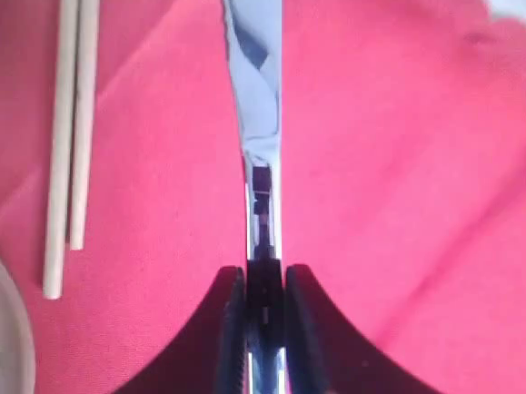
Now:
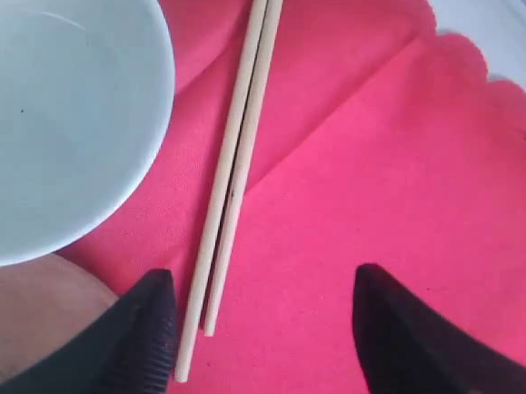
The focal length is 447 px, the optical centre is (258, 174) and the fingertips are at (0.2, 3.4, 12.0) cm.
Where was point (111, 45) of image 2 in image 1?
out of view
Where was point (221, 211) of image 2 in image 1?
[71, 116]
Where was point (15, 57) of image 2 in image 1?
out of view
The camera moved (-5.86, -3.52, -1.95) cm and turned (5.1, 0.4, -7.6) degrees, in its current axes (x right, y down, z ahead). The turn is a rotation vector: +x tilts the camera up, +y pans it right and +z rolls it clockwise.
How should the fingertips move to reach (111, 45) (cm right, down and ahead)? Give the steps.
In image 1: out of view, so can't triangulate
Depth by eye ≈ 19.7 cm
Right of the camera = (x − centre x) × depth ÷ focal length = (111 − 258) × 19.7 ÷ 447 = -6.5 cm
Down from the camera = (y − centre y) × depth ÷ focal length = (45 − 174) × 19.7 ÷ 447 = -5.7 cm
Offset = (right, down, depth) − fingertips = (-6.5, -5.7, 19.7) − (0.2, 3.4, 12.0) = (-6.7, -9.1, 7.7) cm
Between the fingers? no
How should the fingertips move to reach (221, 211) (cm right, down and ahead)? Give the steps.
In image 1: (71, 116)
Lens distortion: small
Without the rotation = (71, 116) rotated by (-5.1, -0.4, 7.6) degrees = (76, 132)
Shift in x = 76 − 221 = -145 px
Pixels from centre = 76 − 258 = -182 px
Depth = (focal length × move right − pixels from centre × move ahead) ÷ shift = (447 × (-5.86) − (-182) × (-1.95)) ÷ (-145) = (-2619.42 − 354.9) ÷ (-145) = -2974.32 ÷ (-145) = 20.5 cm
Right of the camera = (x − centre x) × depth ÷ focal length = (221 − 258) × 20.5 ÷ 447 = -1.7 cm
Down from the camera = (y − centre y) × depth ÷ focal length = (211 − 174) × 20.5 ÷ 447 = 1.7 cm
Offset = (right, down, depth) − fingertips = (-1.7, 1.7, 20.5) − (0.2, 3.4, 12.0) = (-1.9, -1.7, 8.5) cm
Between the fingers? no
